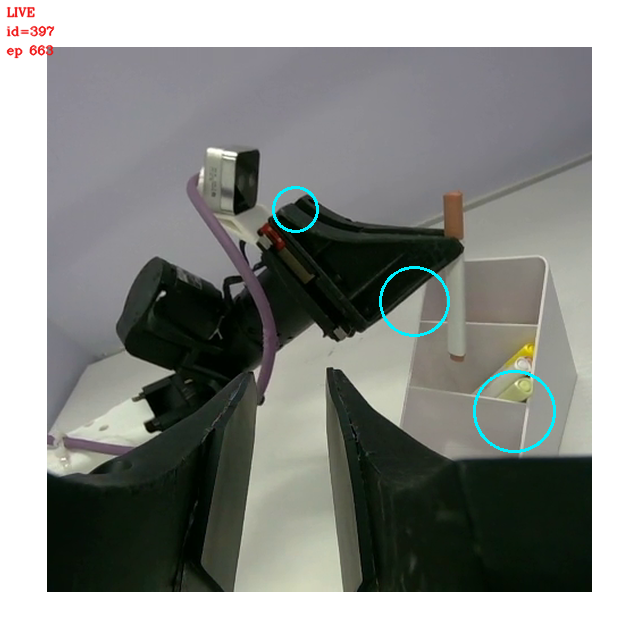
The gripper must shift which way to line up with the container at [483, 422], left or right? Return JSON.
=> {"answer": "right"}
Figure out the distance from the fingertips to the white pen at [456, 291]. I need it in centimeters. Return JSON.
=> {"answer_cm": 18}
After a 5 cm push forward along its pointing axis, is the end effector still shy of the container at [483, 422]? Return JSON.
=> {"answer": true}
